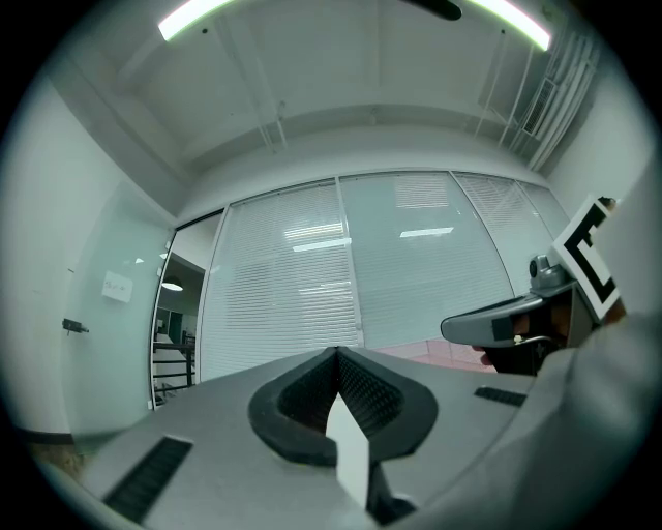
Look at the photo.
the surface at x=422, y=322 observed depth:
29.3in
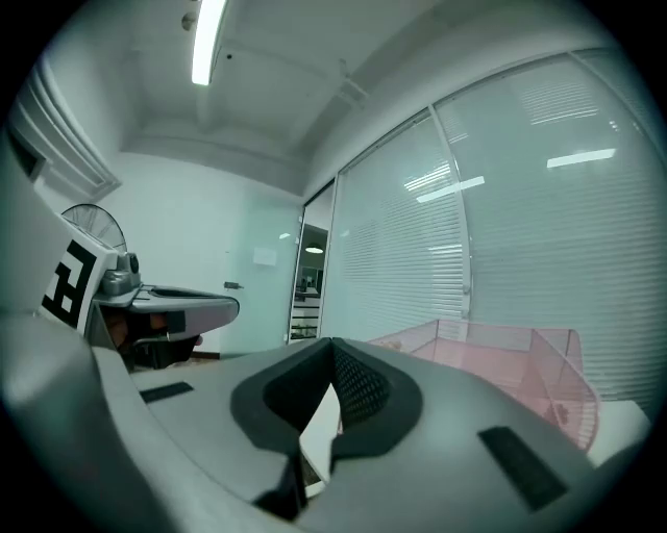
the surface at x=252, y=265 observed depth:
74.0in
